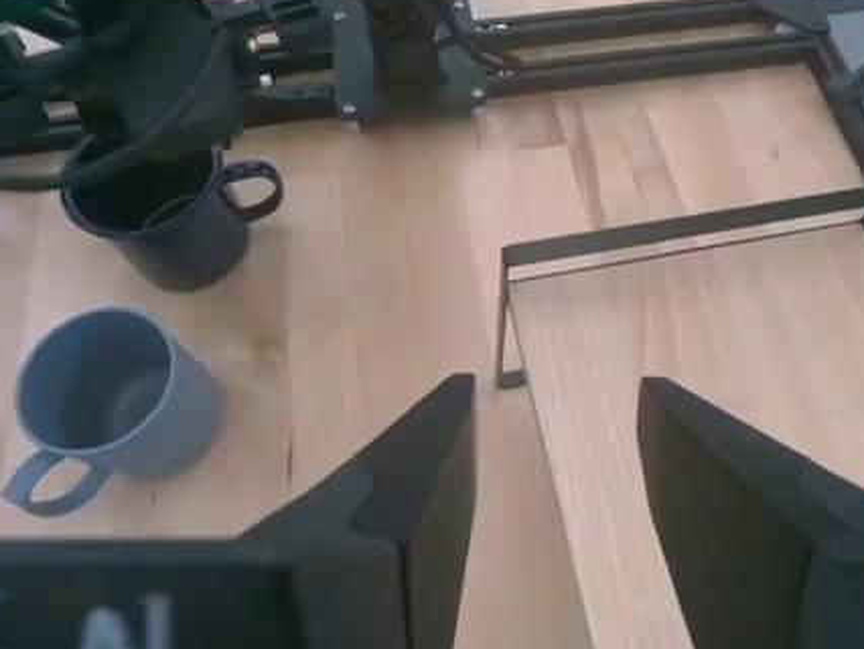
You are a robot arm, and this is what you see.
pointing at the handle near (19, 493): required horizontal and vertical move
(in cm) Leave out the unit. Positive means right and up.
(-27.9, -16.9)
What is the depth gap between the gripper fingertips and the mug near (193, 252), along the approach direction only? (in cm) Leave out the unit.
34.0
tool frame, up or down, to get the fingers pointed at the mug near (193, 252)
down
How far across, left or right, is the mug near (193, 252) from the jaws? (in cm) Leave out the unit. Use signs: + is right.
-22.3
